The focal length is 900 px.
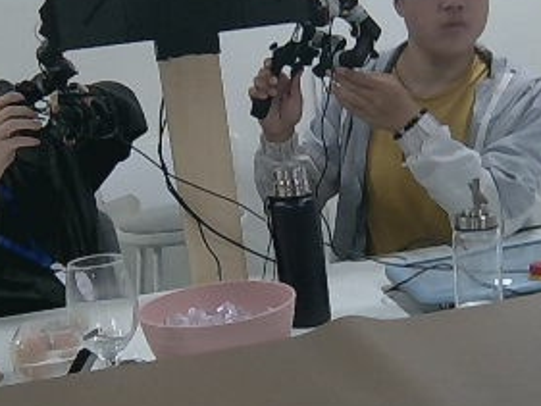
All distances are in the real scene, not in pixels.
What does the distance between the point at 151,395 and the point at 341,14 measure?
0.910 m

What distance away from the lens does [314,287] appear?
4.139 ft

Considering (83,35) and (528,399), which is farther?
(83,35)

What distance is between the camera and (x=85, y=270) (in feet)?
3.038

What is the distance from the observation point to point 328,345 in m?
0.859

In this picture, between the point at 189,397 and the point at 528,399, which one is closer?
the point at 528,399

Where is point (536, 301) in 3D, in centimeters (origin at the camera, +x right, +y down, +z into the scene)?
(27.5, 10.2, 93.0)

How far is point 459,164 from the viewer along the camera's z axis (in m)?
1.462

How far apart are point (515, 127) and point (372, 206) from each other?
321mm

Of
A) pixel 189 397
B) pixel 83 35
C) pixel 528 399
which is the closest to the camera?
pixel 528 399

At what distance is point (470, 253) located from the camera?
1.092 meters

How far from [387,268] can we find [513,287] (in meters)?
0.248

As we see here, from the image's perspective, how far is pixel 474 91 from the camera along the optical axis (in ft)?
5.559

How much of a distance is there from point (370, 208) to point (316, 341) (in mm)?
960

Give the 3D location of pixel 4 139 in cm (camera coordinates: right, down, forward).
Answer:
(-40.8, -9.7, 137.6)

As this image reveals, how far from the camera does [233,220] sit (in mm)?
1479

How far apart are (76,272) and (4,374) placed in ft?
1.261

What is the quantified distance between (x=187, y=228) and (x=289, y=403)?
2.531 ft

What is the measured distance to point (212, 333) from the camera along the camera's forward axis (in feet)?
3.282

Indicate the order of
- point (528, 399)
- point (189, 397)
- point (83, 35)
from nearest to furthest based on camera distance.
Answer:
point (528, 399), point (189, 397), point (83, 35)

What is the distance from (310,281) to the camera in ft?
4.125

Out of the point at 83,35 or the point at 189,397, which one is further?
the point at 83,35

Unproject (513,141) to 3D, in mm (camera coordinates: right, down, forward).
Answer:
(436, -110, 1629)
